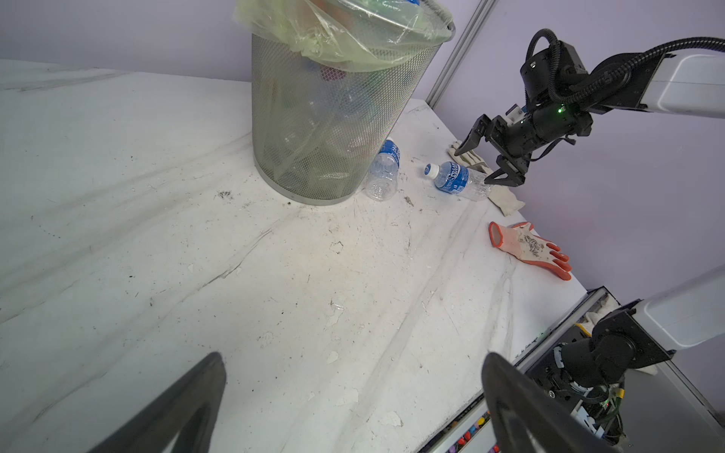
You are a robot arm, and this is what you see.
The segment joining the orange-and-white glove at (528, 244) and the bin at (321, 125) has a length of 0.54 m.
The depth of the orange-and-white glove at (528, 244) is 0.59 m.
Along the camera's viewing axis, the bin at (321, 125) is 0.33 m out.
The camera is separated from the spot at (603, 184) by 0.60 m.
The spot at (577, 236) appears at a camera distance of 0.66 m.
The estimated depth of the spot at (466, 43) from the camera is 0.80 m.
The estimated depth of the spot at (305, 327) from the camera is 0.33 m.
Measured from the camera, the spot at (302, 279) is 0.37 m away.
